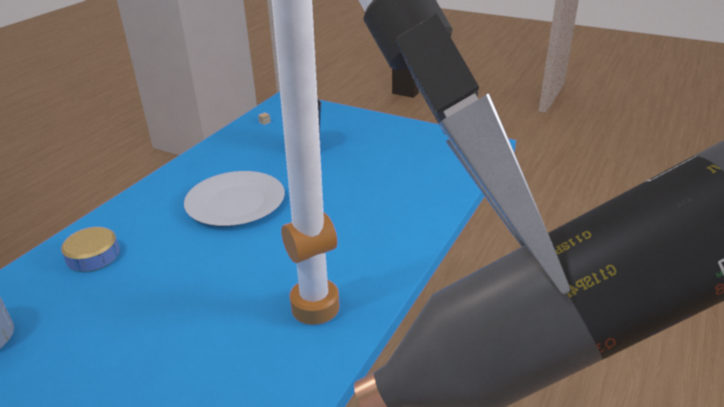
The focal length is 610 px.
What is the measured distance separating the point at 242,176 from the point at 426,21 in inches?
35.39

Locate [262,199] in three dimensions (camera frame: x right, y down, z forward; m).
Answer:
(-0.189, -0.007, 1.148)

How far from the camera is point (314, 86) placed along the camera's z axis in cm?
69.3

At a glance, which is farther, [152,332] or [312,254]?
[152,332]

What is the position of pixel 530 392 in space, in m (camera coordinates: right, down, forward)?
(0.108, 0.121, 0.389)

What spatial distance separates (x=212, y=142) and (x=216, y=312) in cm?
55.4

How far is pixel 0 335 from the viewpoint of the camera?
842 mm

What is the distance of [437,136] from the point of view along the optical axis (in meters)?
1.353

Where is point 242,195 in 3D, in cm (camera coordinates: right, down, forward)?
(-23.0, -1.6, 116.4)

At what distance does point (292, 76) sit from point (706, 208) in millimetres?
446

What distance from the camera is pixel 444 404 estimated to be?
397 millimetres

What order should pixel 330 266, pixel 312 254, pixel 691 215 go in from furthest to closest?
1. pixel 330 266
2. pixel 312 254
3. pixel 691 215

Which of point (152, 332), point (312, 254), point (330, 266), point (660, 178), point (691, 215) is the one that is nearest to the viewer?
point (691, 215)

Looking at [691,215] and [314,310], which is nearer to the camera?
[691,215]

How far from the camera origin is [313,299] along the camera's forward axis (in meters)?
0.865

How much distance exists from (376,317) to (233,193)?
1.420 ft

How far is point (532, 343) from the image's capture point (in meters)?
0.368

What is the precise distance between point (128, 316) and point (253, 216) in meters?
0.284

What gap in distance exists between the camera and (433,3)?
404 mm

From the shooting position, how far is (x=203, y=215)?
109.7cm

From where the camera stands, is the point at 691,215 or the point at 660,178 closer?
the point at 691,215

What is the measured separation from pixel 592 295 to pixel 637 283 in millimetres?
26

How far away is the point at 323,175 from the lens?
1225 mm
